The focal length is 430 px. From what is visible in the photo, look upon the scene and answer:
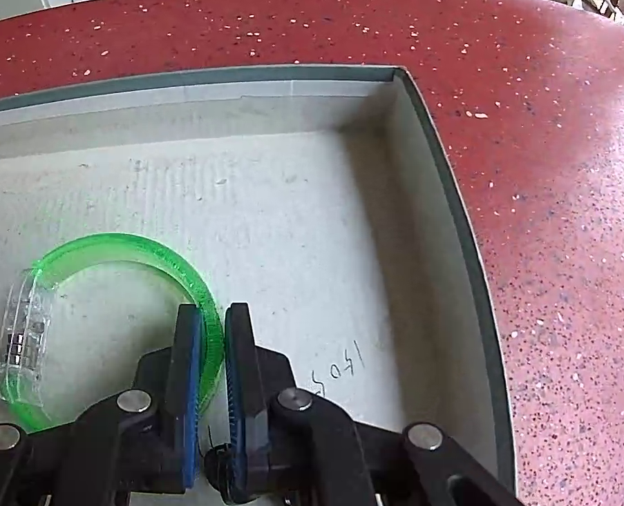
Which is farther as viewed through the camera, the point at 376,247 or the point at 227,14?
the point at 227,14

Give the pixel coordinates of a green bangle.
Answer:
(151, 252)

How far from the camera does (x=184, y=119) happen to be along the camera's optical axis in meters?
0.156

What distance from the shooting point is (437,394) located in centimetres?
13.0

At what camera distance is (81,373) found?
0.121m

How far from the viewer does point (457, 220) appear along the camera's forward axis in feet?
0.416

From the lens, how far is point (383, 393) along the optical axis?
132 mm

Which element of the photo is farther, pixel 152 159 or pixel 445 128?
pixel 445 128

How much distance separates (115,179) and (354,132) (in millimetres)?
101

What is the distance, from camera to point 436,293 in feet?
0.451

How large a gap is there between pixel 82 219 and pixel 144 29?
0.426ft

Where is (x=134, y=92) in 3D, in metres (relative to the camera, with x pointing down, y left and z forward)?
(-0.060, 0.065, 0.140)

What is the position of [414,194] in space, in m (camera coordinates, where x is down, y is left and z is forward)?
(-0.020, -0.038, 0.152)

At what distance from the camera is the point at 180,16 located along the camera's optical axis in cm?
21.0

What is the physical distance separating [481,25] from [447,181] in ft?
0.564

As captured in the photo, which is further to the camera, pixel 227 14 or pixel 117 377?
pixel 227 14

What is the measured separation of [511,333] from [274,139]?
122mm

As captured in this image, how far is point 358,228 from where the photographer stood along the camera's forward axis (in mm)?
156
